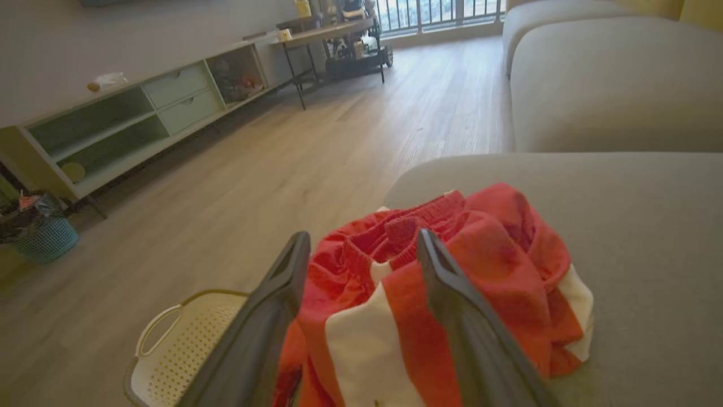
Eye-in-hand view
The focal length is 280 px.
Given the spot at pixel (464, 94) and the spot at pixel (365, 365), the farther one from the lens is the spot at pixel (464, 94).
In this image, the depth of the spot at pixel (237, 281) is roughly 0.82 meters.
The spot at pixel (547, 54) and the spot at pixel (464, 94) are 0.92 meters apart.
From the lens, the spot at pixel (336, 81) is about 2.68 meters away.
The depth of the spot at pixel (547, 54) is 0.84 meters.
